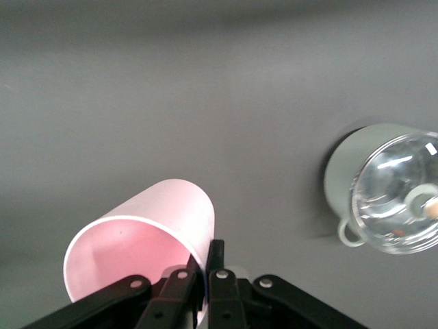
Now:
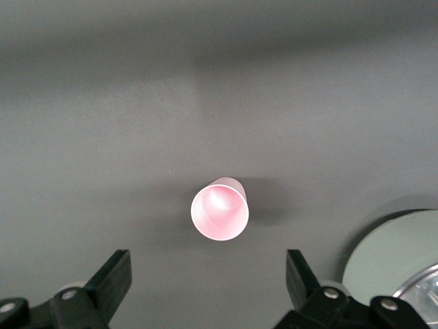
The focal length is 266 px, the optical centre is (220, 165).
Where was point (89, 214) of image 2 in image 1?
[135, 145]
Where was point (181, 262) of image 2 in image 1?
[211, 177]
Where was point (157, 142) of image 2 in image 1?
[194, 84]
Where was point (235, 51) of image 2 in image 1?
[254, 14]
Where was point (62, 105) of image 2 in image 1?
[112, 53]
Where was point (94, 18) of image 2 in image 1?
out of view
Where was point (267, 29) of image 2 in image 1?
[277, 0]
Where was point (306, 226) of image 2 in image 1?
[300, 143]
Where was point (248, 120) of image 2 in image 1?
[262, 67]
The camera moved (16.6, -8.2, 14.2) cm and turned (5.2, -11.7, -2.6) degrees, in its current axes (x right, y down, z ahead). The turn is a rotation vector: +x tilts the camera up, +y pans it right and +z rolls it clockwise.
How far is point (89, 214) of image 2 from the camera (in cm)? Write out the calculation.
Match in image 1: (135, 145)
Lens distortion: small
Corrected for the turn = (135, 145) rotated by (-5.2, 11.7, 2.6) degrees = (193, 167)
Parallax in x = 193 - 89 = 104 px
Pixels from centre = 193 - 220 = -27 px
Depth = (focal length * move right - pixels from centre * move ahead) / parallax = (266 * 16.6 - (-27) * 14.2) / 104 = (4415.6 - (-383.4)) / 104 = 4799 / 104 = 46.1 cm
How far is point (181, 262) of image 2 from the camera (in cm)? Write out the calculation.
Match in image 1: (211, 177)
Lens distortion: small
Corrected for the turn = (211, 177) rotated by (-5.2, 11.7, 2.6) degrees = (265, 203)
Parallax in x = 265 - 181 = 84 px
Pixels from centre = 265 - 220 = 45 px
Depth = (focal length * move right - pixels from centre * move ahead) / parallax = (266 * 16.6 - 45 * 14.2) / 84 = (4415.6 - 639) / 84 = 3776.6 / 84 = 45.0 cm
